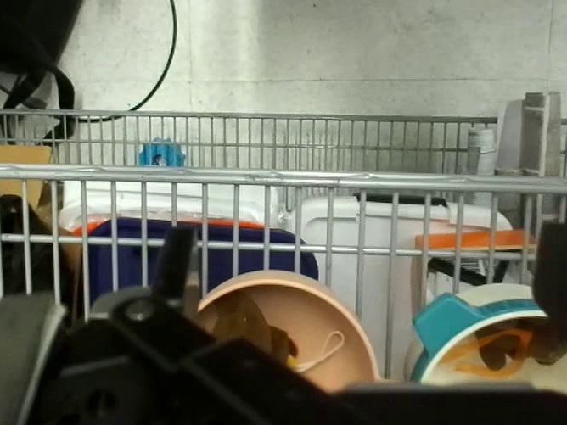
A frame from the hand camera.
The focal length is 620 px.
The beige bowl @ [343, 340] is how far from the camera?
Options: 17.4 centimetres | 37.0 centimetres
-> 37.0 centimetres
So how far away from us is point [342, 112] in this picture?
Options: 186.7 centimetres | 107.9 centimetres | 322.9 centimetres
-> 107.9 centimetres
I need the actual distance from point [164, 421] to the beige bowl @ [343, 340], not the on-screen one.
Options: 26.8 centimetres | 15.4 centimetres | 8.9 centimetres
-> 26.8 centimetres
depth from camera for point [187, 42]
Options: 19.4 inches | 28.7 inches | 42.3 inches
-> 42.3 inches
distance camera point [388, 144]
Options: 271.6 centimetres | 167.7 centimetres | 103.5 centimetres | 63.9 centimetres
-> 103.5 centimetres
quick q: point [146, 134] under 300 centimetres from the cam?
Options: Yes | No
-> Yes
